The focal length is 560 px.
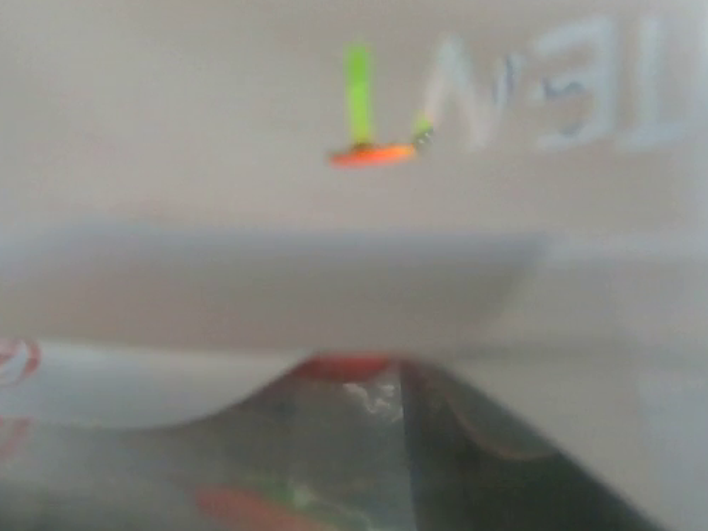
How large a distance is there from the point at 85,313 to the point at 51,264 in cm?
1.6

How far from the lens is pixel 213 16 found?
0.623 ft

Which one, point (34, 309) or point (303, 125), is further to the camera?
point (303, 125)

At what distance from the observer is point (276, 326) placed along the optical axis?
0.564 feet

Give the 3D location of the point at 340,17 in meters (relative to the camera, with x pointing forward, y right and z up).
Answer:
(0.210, -0.005, 0.094)

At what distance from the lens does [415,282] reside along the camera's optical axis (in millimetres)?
201

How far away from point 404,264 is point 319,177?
43 mm

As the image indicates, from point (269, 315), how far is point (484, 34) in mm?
143

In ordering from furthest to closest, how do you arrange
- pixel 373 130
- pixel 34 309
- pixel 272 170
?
pixel 373 130
pixel 272 170
pixel 34 309

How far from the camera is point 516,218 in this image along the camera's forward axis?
22.3cm

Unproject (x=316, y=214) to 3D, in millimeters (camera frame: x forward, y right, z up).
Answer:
(190, -13, 17)

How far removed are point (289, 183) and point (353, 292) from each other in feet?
0.14

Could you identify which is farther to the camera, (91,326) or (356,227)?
(356,227)

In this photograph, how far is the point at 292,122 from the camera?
196 mm

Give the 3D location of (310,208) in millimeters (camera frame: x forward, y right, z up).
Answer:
(190, -15, 19)

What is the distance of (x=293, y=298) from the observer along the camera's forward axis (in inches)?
6.98

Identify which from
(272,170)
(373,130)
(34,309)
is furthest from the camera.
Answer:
(373,130)

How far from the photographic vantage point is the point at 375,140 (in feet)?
0.69

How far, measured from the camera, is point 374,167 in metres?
0.21

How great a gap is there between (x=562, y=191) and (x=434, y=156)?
58 mm

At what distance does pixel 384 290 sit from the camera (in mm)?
194

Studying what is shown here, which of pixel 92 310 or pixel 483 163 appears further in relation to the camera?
pixel 483 163

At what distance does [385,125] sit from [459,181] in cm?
3.6
